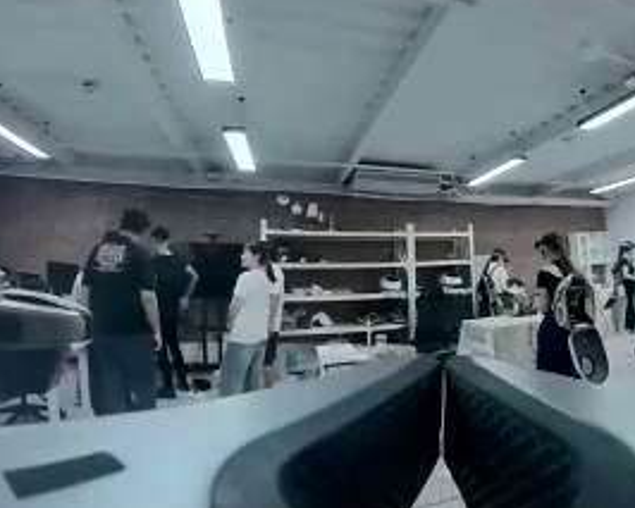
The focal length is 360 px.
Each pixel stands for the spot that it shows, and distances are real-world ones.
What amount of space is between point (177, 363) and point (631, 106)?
5295mm

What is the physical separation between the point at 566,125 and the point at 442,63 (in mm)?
1717

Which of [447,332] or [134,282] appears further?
[447,332]

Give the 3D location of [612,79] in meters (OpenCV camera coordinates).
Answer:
(2.495, -1.489, 2.173)

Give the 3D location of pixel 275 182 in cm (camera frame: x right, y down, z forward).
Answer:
(-60.9, -99.4, 522.1)

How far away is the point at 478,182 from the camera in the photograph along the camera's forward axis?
4298 millimetres

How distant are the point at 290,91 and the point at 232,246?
2.67 m

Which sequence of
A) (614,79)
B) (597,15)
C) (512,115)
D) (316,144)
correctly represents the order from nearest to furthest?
(597,15), (614,79), (512,115), (316,144)

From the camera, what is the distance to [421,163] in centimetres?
508.8

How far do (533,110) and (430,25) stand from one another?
1.91m

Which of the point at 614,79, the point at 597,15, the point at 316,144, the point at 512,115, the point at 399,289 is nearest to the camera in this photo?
the point at 597,15

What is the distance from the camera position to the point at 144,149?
4.76m

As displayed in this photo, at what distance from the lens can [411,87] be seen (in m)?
2.86

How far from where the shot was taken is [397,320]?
200.35 inches

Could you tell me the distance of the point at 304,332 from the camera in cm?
502.7

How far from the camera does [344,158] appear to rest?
4752 mm

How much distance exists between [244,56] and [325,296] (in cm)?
333.2

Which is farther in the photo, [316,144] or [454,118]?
[316,144]

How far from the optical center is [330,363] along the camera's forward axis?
248.9cm

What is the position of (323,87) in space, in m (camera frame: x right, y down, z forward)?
(-0.006, -1.450, 3.018)

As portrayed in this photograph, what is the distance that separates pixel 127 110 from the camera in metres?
3.70

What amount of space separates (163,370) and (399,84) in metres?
3.89

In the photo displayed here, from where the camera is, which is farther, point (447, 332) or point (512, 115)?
point (447, 332)
